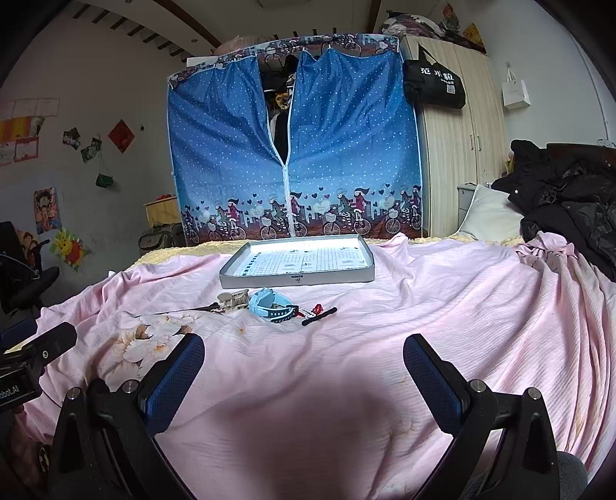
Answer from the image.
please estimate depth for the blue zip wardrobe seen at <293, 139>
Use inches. 46.8 inches
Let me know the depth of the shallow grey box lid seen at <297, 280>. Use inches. 19.5 inches
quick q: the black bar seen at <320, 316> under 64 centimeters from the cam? Yes
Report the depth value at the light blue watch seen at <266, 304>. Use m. 0.392 meters
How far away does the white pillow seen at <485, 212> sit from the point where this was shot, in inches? 29.8 inches
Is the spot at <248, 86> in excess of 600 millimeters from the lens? Yes
